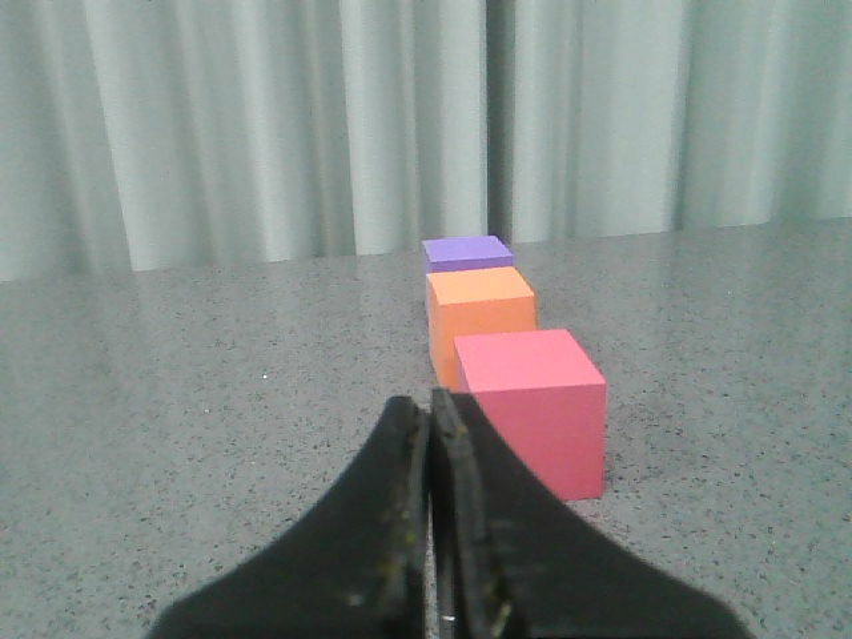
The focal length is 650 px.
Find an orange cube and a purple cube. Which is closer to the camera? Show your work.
Orange cube: pixel (483, 300), depth ~ 38.3 cm
Purple cube: pixel (483, 252), depth ~ 48.1 cm
Depths: 38.3 < 48.1
Closer to the camera: orange cube
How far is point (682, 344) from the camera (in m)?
0.458
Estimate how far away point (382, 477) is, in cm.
8.8
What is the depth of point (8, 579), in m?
0.269
